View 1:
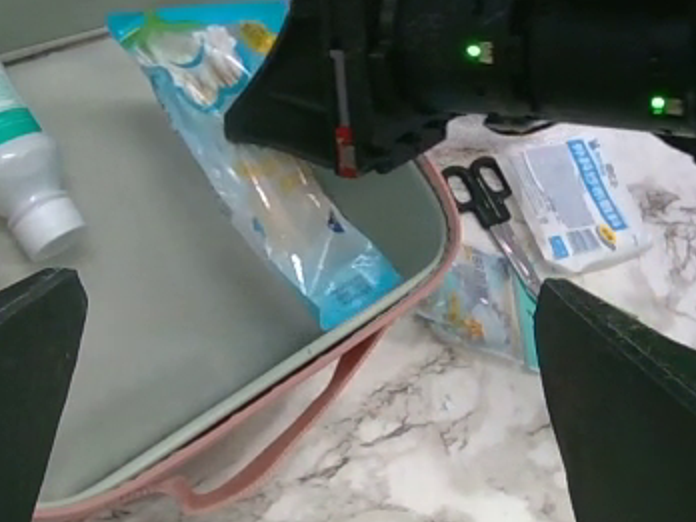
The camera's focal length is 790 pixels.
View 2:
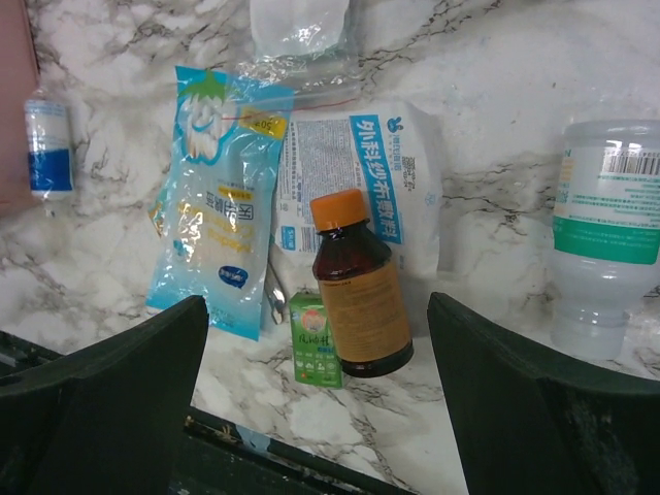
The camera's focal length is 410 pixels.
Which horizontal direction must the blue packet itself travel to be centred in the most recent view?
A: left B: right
B
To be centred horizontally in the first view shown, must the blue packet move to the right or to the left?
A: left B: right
B
